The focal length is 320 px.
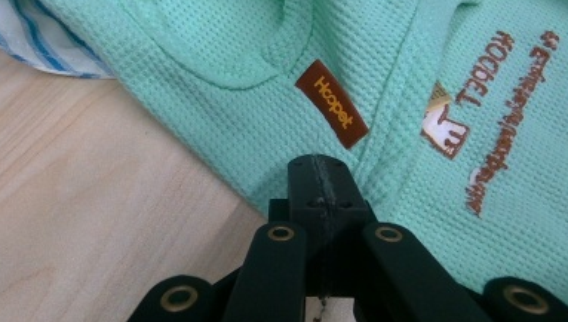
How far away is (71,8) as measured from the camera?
98mm

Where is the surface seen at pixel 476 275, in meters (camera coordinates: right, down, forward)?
(0.066, 0.039, 0.108)

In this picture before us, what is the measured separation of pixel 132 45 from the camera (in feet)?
0.343

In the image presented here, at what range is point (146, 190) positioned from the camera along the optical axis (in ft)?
0.364

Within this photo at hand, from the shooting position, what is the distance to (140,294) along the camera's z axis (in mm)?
101

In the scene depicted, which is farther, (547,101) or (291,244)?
(547,101)

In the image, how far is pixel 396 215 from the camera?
0.108 meters

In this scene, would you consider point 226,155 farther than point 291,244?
Yes

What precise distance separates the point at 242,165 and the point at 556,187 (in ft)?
0.388

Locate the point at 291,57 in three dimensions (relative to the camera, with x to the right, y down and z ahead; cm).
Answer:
(0.3, -4.1, 12.7)

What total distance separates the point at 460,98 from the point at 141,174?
126 millimetres

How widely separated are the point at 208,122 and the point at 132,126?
0.028 metres

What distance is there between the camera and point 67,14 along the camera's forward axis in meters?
0.098

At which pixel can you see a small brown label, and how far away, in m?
(334,101), 0.120 m

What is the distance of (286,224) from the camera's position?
7.4cm

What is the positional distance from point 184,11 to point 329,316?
0.124 metres

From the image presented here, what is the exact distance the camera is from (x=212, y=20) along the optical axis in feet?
0.431

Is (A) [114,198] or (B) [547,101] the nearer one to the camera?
(A) [114,198]
